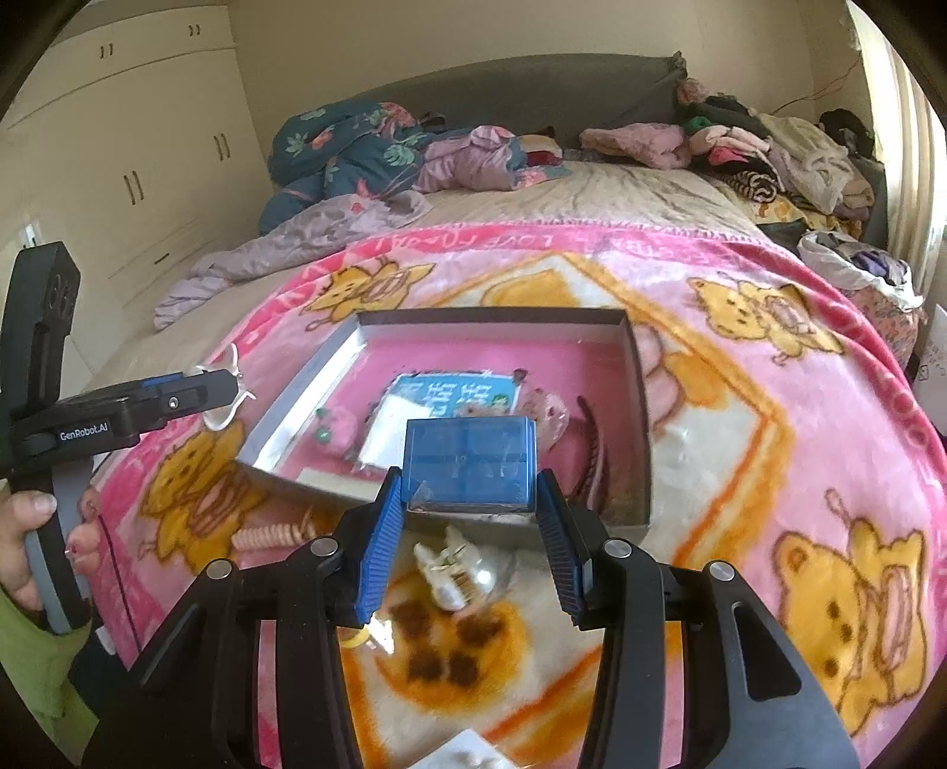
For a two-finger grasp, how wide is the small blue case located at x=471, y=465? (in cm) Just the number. 4.0
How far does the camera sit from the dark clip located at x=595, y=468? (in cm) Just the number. 20.5
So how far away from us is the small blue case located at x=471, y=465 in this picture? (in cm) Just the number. 10.7
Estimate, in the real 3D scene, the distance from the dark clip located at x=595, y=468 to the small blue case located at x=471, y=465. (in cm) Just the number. 12.5
